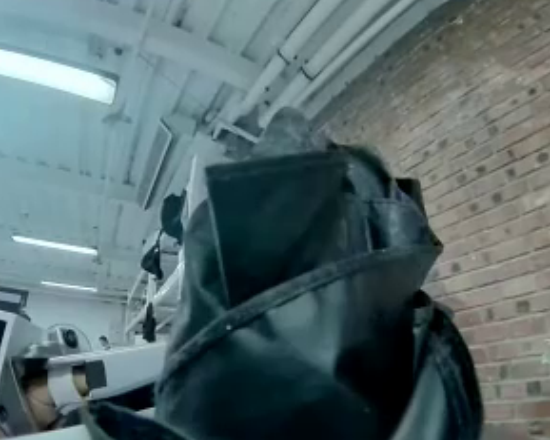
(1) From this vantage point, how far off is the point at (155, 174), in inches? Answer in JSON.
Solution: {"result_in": 95.6}
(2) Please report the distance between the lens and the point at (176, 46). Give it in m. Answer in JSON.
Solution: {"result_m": 1.561}
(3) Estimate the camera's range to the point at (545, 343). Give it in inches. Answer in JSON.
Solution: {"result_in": 21.6}
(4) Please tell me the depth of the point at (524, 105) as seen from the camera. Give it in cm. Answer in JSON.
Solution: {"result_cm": 75.8}
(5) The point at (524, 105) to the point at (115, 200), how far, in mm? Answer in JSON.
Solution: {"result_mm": 3377}
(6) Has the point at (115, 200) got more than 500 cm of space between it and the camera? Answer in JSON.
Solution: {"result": false}
